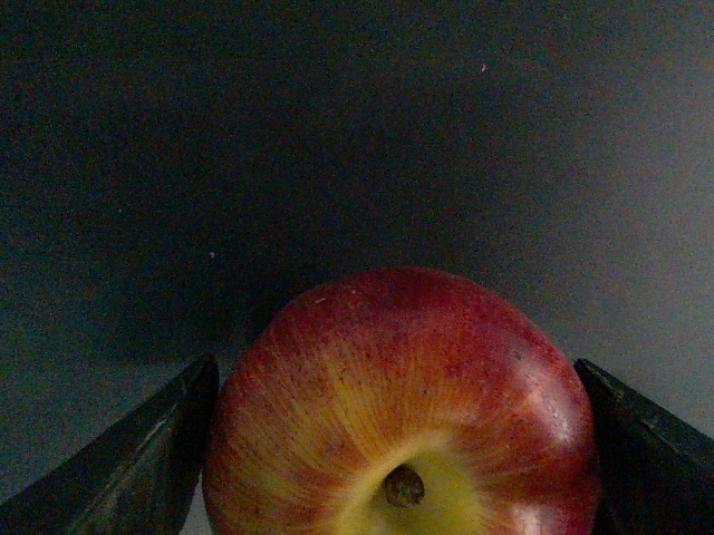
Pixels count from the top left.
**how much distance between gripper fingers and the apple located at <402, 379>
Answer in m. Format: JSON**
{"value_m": 0.029}

